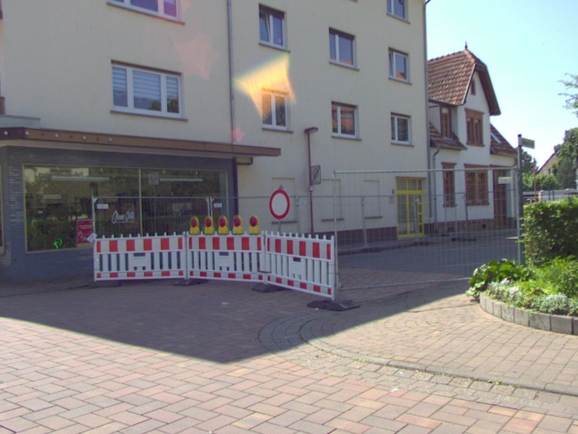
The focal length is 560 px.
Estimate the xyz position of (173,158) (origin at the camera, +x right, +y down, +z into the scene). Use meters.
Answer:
(-3.39, -1.66, 16.25)

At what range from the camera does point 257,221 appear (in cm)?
1876

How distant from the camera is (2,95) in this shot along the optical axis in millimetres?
15554

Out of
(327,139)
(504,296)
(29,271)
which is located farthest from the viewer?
(327,139)

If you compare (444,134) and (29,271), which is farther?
(444,134)

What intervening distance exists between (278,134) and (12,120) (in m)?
9.39

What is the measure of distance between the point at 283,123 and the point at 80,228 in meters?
7.99

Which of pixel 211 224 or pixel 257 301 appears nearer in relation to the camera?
pixel 257 301

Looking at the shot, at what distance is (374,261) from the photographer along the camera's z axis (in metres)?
16.7

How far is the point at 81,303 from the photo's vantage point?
9714 mm

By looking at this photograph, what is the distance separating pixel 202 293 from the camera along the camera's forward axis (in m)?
10.5

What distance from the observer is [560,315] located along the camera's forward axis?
6.17 meters

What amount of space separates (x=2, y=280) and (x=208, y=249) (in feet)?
17.9

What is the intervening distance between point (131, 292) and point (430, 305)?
19.8 feet

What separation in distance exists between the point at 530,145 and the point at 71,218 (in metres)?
14.1

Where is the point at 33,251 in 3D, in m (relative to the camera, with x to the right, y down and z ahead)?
(-6.99, 0.91, 15.05)

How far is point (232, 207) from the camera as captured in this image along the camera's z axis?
58.5 ft

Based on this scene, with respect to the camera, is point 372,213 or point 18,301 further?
point 372,213

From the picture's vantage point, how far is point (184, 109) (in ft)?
54.6

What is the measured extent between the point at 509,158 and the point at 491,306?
29306 mm

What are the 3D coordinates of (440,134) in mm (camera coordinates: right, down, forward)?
(7646, -4034, 28270)

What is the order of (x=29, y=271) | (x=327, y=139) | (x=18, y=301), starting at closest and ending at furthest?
(x=18, y=301) < (x=29, y=271) < (x=327, y=139)

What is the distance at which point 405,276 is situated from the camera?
1275cm
